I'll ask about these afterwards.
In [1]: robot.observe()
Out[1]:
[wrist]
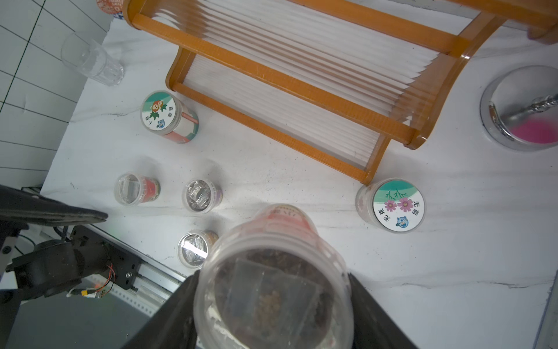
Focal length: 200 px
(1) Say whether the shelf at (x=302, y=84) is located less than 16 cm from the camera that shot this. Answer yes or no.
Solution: No.
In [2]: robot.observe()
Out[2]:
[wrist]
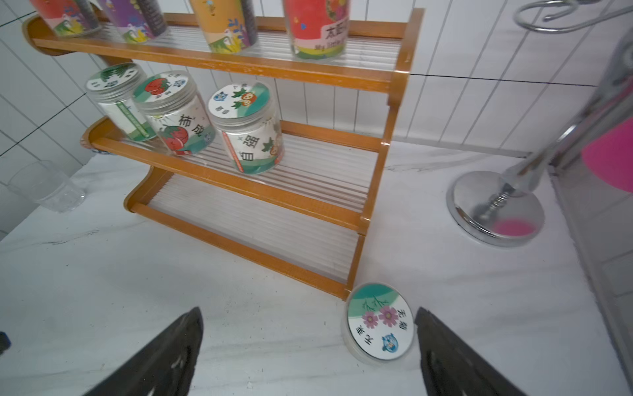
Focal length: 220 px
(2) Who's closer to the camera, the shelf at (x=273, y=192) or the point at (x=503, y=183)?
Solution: shelf at (x=273, y=192)
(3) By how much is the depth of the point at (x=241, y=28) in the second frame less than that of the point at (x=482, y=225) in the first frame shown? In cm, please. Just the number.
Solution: 15.4
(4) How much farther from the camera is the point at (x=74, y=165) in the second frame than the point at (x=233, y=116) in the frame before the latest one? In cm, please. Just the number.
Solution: 19.9
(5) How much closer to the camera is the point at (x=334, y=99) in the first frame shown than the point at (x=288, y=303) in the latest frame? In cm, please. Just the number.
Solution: 8.9
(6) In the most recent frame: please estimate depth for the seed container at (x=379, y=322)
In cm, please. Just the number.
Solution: 26.0
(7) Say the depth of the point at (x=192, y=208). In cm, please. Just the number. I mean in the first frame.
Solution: 39.5
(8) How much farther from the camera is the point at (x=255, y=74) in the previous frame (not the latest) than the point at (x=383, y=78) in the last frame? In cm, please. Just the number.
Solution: 12.7
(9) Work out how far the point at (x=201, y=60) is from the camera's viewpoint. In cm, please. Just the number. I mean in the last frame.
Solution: 21.9
